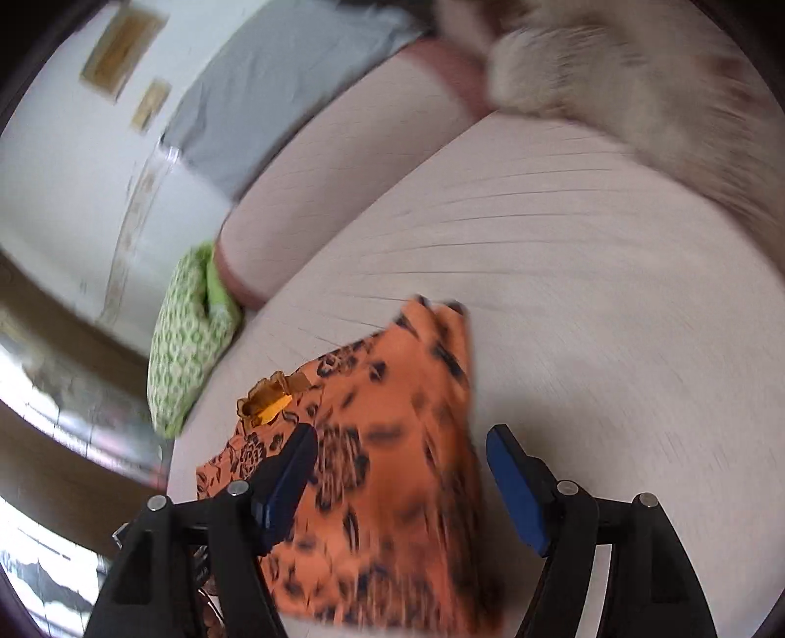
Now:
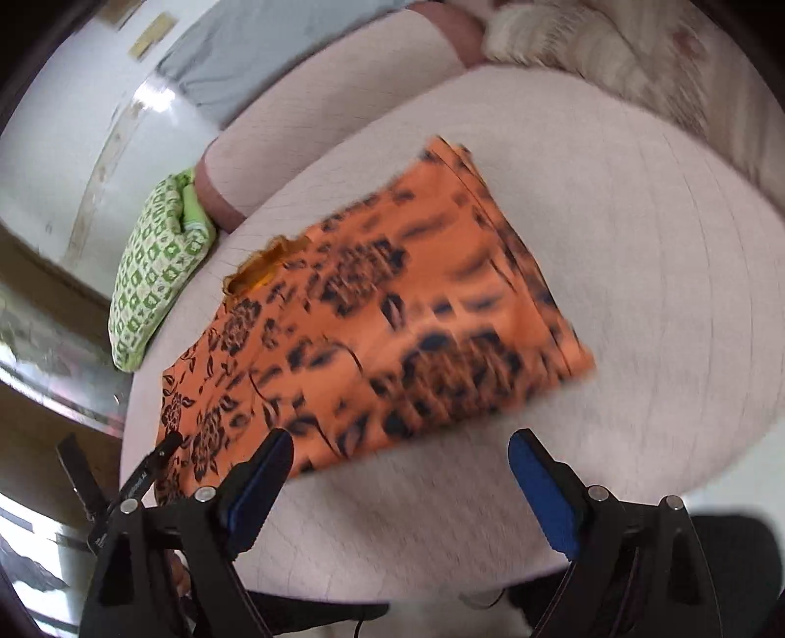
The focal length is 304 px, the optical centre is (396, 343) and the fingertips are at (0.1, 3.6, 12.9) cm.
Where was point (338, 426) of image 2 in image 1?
[316, 604]
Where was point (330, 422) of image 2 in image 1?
[311, 598]
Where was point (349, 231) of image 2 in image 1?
[332, 397]
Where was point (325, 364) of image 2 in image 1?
[307, 551]
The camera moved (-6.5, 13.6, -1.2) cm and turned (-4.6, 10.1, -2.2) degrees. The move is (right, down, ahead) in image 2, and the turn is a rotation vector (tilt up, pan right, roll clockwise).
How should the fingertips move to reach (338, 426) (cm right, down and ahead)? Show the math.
Same point in image 1: (316, 604)
Lens distortion: too large to triangulate
Depth by eye ≈ 18.0 cm
Right of the camera ≈ -3.6 cm
Down from the camera ≈ 5.1 cm
From the fingertips = (right, down, depth) - fingertips = (-3.6, 5.1, 18.0) - (0.1, 3.6, 12.9) = (-3.7, 1.5, 5.1) cm
Would the fingertips close on that exact spot? no
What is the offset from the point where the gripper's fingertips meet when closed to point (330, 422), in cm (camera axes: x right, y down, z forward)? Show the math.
Same point in image 1: (311, 598)
Lens distortion: too large to triangulate
Depth by eye ≈ 18.3 cm
Right of the camera ≈ -4.1 cm
Down from the camera ≈ 5.0 cm
From the fingertips = (right, down, depth) - fingertips = (-4.1, 5.0, 18.3) - (0.1, 3.6, 12.9) = (-4.2, 1.4, 5.4) cm
Would the fingertips close on that exact spot? no
